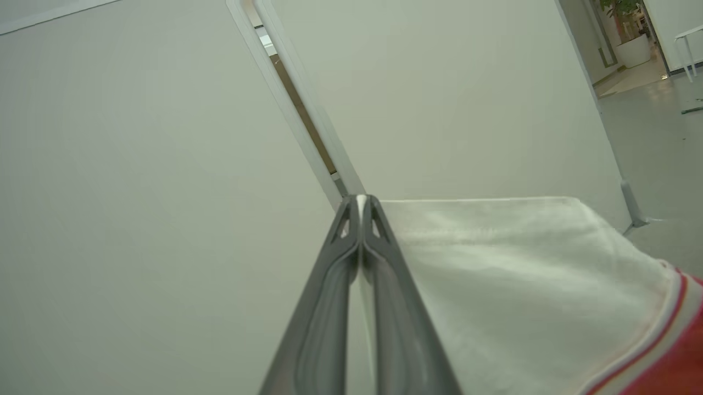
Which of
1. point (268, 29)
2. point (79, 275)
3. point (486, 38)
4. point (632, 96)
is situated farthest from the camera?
point (632, 96)

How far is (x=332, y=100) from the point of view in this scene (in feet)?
2.015

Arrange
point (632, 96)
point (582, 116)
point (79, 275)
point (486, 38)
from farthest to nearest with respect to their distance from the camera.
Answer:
point (632, 96), point (582, 116), point (486, 38), point (79, 275)

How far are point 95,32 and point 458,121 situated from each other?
0.824 m

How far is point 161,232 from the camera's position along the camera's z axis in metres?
0.497

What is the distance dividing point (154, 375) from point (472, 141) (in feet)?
2.884

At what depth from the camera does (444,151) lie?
0.699 metres

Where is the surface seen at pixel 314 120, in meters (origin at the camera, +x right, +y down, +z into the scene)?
(-0.082, -0.154, 0.605)

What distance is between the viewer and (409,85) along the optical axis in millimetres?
681

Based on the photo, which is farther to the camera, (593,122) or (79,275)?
(593,122)

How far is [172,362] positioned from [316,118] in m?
0.561

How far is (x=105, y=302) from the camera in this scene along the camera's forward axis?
0.459m

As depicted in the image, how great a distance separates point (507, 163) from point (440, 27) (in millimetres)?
424

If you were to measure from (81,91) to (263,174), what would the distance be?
36.3cm

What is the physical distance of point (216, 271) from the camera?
0.520 m

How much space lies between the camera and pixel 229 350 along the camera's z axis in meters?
0.516

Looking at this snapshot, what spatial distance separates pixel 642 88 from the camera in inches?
106.56

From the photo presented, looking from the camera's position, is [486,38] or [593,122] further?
[593,122]

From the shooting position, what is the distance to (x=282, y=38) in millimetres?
587

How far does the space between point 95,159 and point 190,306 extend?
325mm

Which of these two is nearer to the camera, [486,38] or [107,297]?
[107,297]

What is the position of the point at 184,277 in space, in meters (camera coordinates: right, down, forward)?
(-0.318, 0.169, 0.502)

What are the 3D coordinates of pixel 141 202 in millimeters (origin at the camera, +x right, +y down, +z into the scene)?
(-392, 26, 491)
